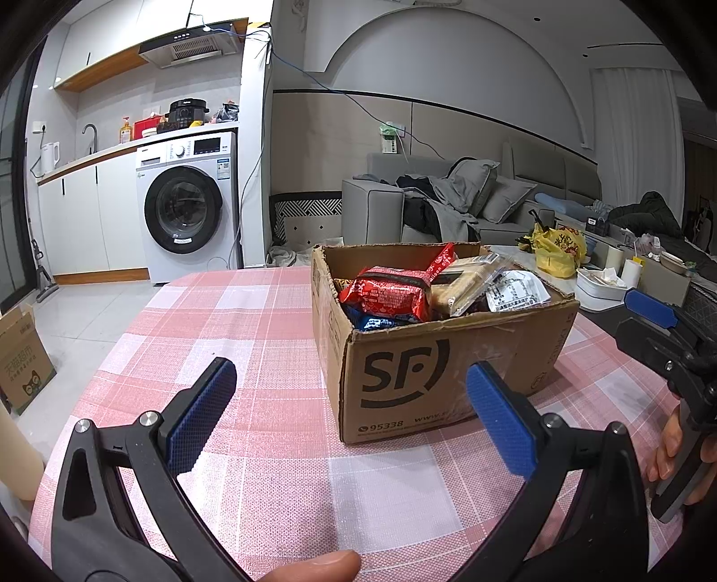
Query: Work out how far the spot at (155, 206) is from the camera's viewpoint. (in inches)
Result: 61.6 in.
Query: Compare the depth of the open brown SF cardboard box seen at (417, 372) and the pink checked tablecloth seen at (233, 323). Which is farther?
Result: The pink checked tablecloth.
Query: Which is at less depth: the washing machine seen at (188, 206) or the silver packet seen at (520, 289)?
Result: The silver packet.
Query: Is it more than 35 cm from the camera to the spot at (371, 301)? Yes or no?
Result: No.
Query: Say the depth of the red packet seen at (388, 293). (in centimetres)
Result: 24.1 cm.
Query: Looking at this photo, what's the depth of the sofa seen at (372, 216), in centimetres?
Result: 174.4 cm.
